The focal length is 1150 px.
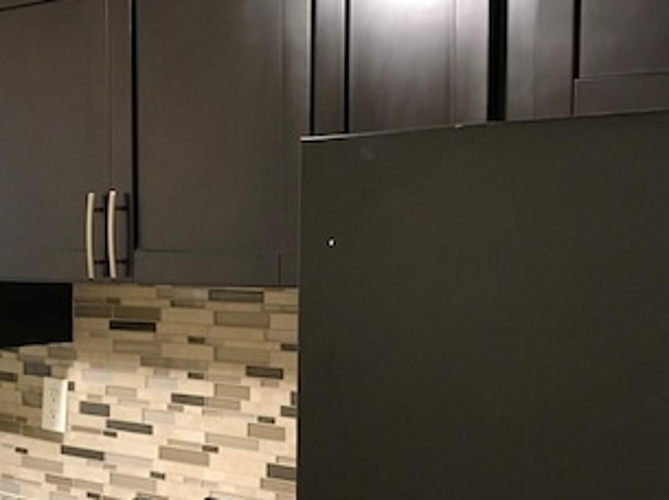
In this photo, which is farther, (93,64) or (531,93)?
(93,64)

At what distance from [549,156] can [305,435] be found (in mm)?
377

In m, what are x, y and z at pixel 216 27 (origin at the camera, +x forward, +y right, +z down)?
(1.77, -0.18, -0.34)

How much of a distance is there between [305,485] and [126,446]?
127 centimetres

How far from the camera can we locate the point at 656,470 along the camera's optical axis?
3.12 ft

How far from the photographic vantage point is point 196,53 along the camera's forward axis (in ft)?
5.88

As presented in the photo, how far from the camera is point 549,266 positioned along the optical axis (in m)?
1.01

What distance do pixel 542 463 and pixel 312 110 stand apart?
0.77m

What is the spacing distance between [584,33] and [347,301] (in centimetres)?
51

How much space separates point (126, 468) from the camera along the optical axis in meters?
2.36

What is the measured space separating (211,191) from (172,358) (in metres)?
0.61

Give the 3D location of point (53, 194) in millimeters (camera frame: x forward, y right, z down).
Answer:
(1998, -492, -98)

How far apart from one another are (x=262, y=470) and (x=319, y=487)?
3.32 ft

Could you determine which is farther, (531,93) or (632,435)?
(531,93)

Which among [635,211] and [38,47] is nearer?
[635,211]

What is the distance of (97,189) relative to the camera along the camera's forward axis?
193 centimetres

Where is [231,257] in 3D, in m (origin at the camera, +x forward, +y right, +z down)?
(1.74, -0.16, 0.01)

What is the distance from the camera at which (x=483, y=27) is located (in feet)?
4.90

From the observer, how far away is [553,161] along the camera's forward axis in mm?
1011

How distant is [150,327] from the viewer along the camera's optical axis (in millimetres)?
2323

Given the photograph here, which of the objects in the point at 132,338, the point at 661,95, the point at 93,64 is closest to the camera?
the point at 661,95

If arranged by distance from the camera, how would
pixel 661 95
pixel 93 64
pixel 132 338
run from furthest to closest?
pixel 132 338
pixel 93 64
pixel 661 95

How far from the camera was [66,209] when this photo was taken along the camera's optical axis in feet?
6.50
